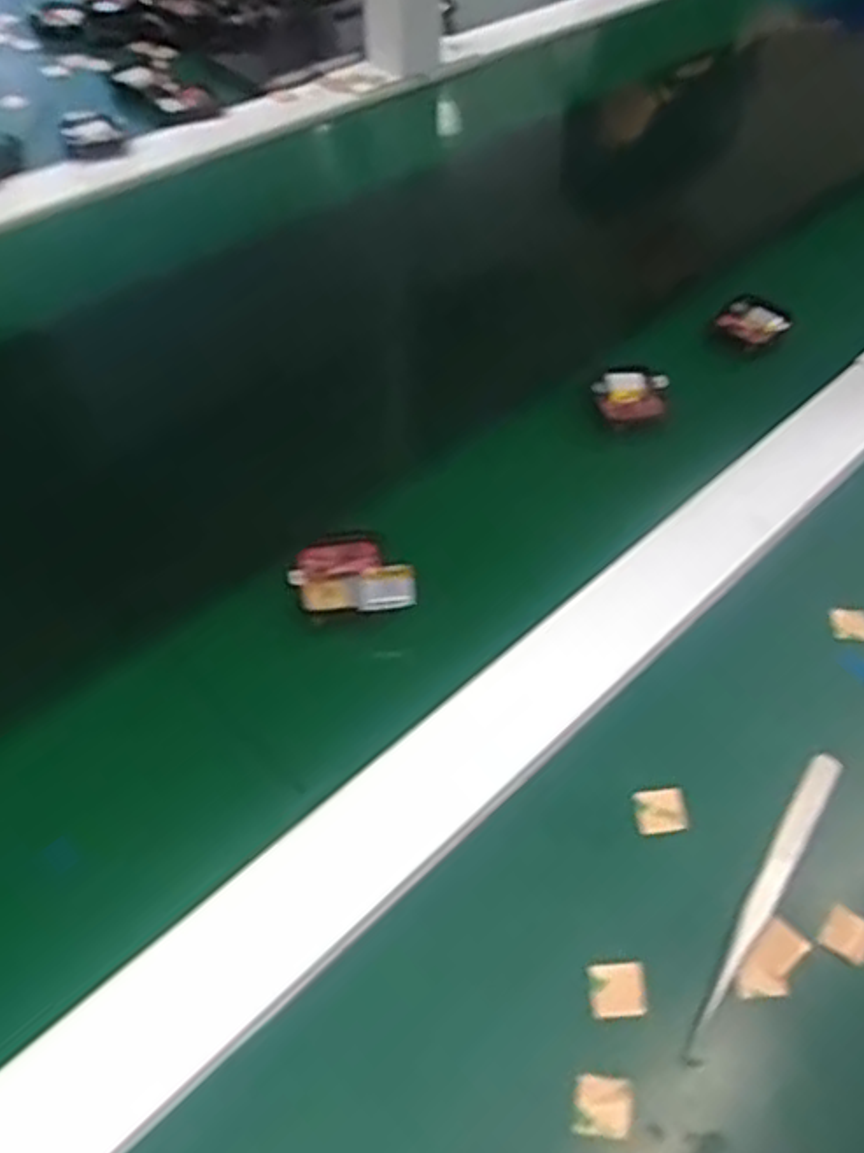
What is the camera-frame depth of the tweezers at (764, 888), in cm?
34.3
